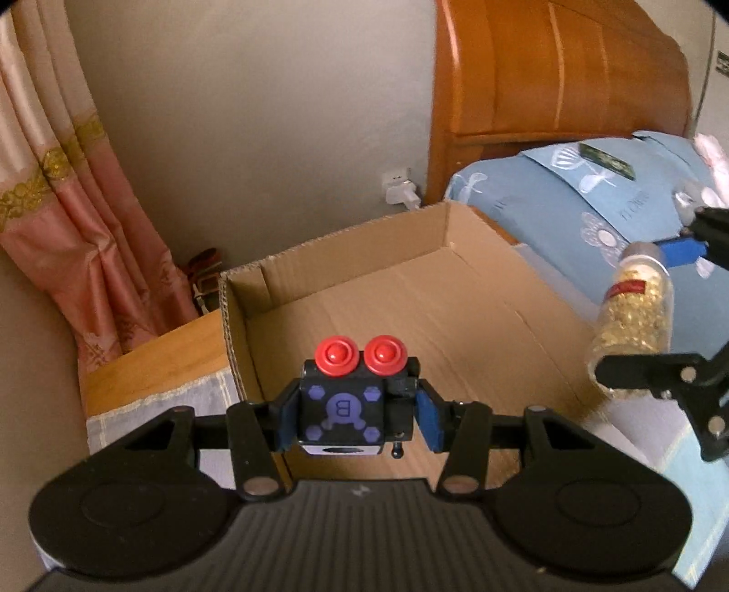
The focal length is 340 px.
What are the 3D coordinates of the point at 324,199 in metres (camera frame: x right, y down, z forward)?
(-0.098, -0.289, 0.887)

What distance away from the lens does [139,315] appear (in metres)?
0.500

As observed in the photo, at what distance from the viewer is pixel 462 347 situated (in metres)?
0.292

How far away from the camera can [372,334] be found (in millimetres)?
309

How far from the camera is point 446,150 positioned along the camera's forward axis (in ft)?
2.347

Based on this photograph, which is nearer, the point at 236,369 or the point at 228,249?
the point at 236,369

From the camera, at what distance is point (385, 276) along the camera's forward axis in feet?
1.164

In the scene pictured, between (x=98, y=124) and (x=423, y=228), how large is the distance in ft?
1.761

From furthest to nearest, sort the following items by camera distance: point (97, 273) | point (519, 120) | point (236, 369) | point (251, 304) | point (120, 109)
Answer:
point (519, 120) > point (120, 109) > point (97, 273) > point (251, 304) > point (236, 369)

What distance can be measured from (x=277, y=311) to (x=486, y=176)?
23.18 inches

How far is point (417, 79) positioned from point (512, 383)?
0.790 metres

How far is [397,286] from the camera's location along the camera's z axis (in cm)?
34.6

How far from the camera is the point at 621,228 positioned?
0.557 m

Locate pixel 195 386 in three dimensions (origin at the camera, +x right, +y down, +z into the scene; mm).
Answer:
(-154, 75, 284)

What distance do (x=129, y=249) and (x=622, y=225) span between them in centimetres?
97.0

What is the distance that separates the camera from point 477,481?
0.198ft

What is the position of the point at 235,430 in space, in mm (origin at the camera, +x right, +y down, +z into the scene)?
(-33, 33, 82)

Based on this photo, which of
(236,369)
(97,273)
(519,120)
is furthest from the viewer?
(519,120)

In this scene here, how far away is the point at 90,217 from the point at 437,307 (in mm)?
485

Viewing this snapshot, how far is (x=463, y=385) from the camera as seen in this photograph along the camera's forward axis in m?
0.267

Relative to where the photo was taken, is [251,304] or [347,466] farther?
[251,304]

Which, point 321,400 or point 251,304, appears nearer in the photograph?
point 321,400

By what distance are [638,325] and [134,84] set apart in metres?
0.827
